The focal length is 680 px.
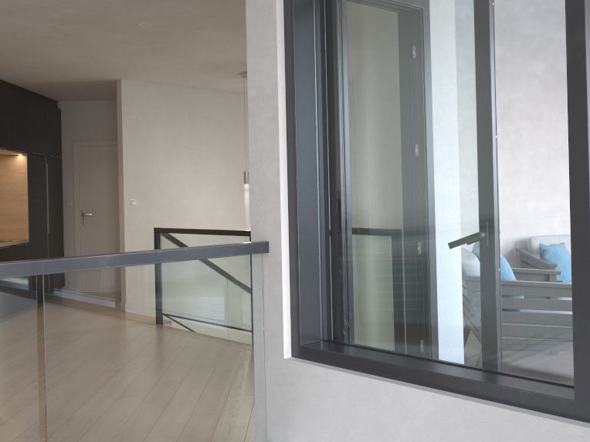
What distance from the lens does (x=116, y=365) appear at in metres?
2.51

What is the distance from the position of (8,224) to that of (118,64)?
270 cm

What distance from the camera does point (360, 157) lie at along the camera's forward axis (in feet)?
9.26

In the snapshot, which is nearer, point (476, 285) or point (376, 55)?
point (476, 285)

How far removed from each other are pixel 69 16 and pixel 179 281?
10.7 ft

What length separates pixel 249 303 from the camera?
295 centimetres

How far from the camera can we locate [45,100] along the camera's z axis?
9000mm

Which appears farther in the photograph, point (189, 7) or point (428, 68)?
point (189, 7)

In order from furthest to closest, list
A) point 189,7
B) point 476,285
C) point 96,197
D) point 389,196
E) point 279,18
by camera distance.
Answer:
point 96,197 > point 189,7 > point 279,18 > point 389,196 > point 476,285

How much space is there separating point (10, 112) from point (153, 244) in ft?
7.36

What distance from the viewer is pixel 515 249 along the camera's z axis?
92.5 inches

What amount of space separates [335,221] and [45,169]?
687 cm

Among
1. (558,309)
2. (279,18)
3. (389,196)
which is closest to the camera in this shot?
(558,309)

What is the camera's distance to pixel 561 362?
7.39 ft

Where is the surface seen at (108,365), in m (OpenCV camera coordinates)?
(-0.67, 0.52, 2.48)

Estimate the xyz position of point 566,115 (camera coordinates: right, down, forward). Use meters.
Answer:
(0.87, -0.34, 2.20)

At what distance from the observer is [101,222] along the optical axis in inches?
375

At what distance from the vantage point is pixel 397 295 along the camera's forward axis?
2717 mm

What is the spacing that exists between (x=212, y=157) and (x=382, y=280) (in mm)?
6276

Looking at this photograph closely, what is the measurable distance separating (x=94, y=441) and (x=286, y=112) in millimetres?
1507

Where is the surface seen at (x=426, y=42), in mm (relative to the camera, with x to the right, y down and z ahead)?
(496, -675, 2566)

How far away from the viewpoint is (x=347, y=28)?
2842 millimetres

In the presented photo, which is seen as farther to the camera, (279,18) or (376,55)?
(279,18)
